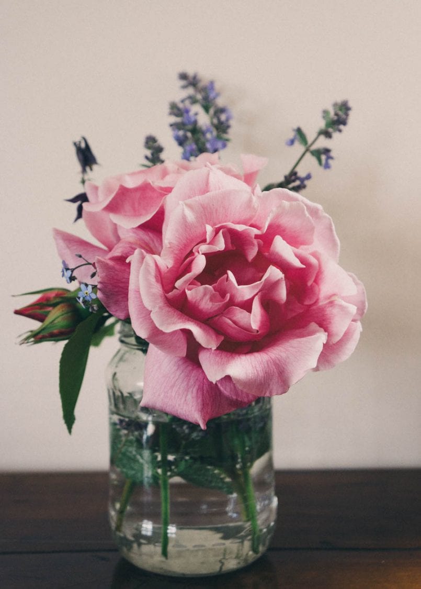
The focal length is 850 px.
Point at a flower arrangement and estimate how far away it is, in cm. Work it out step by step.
Location: (202, 295)
Edge pixels: (166, 556), (212, 83)
Span in the image = √((212 − 166)² + (556 − 83)²) = 475 px
Real span ≈ 19.8 cm
Distance = focal length × real span ÷ span in the image = 850 × 19.8 ÷ 475 = 35.4 cm
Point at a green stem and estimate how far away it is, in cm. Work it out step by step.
Location: (164, 489)
Edge pixels: (162, 423), (165, 557)
Span in the image = √((165 − 162)² + (557 − 423)²) = 134 px
Real span ≈ 6.5 cm
Distance = focal length × real span ÷ span in the image = 850 × 6.5 ÷ 134 = 41.2 cm
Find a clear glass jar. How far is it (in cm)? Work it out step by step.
Location: (186, 479)
Edge pixels: (121, 326), (237, 567)
Span in the image = √((237 − 121)² + (567 − 326)²) = 267 px
Real span ≈ 13.0 cm
Distance = focal length × real span ÷ span in the image = 850 × 13.0 ÷ 267 = 41.4 cm
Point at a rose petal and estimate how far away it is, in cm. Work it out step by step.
Location: (268, 362)
Edge pixels: (207, 376), (321, 349)
Span in the image = √((321 − 207)² + (376 − 349)²) = 117 px
Real span ≈ 4.6 cm
Distance = focal length × real span ÷ span in the image = 850 × 4.6 ÷ 117 = 33.4 cm
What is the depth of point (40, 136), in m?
0.536
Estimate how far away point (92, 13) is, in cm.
52.6
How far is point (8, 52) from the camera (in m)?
0.529
